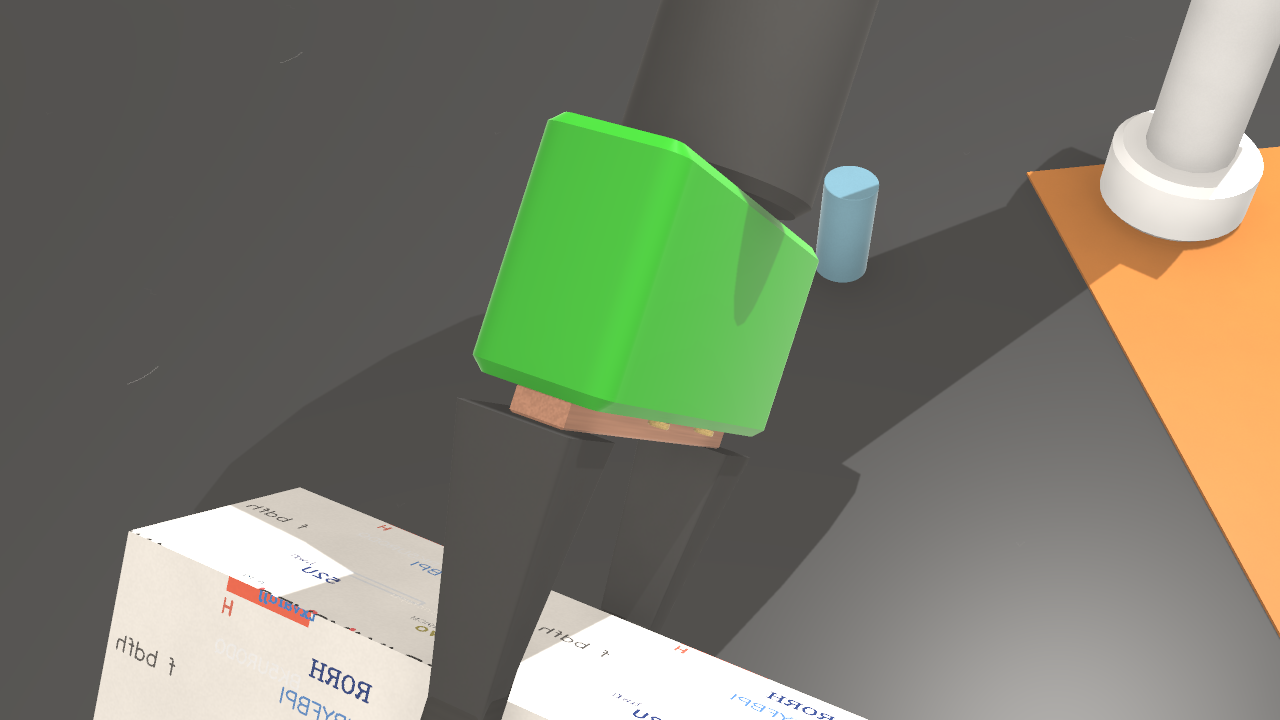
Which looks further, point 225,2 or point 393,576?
point 225,2

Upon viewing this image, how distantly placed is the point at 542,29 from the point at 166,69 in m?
0.226

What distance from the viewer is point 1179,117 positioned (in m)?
0.633

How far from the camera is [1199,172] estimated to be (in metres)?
0.647

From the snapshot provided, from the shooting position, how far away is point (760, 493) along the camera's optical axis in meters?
0.560

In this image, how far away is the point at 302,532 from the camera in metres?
0.339

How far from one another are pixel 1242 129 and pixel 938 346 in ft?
0.605

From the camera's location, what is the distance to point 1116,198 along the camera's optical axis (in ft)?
2.197

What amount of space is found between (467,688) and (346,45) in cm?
60.8

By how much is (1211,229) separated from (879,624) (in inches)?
11.44

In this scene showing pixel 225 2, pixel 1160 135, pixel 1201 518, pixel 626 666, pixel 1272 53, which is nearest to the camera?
pixel 626 666

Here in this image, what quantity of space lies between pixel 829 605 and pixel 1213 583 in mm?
155

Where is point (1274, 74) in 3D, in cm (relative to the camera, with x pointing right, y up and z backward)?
(37.1, 16.7, -76.6)

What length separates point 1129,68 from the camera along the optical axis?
2.532 feet

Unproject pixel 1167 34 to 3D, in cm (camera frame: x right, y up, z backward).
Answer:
(32.0, 19.8, -79.6)

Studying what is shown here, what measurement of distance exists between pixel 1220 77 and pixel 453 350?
1.244 ft

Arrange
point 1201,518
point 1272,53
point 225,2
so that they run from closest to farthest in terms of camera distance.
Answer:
point 1201,518 → point 1272,53 → point 225,2

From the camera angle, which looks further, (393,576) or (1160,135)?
(1160,135)

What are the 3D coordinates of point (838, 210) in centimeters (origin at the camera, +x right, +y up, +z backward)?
(9.3, 7.0, -61.7)

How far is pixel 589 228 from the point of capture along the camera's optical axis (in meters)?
0.253

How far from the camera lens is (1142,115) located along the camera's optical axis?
2.230ft

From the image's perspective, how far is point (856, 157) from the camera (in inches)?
28.23

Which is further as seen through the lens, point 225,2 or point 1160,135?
point 225,2
